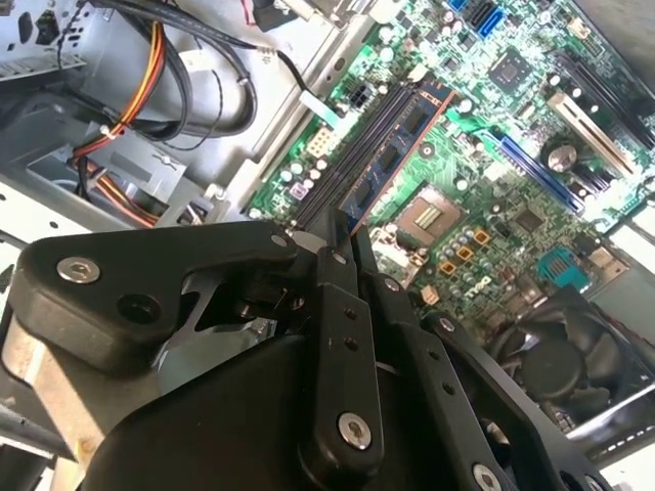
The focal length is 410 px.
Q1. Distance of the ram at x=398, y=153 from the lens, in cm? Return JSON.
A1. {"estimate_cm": 16.1}

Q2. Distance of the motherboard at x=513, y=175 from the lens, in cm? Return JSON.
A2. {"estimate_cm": 30.2}

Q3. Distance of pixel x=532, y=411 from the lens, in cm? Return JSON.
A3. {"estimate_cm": 9.2}

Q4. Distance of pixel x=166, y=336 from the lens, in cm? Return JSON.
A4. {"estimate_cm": 6.7}

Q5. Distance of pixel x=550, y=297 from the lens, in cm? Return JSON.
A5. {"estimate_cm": 30.0}

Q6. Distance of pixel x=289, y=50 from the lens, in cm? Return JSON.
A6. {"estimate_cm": 27.3}

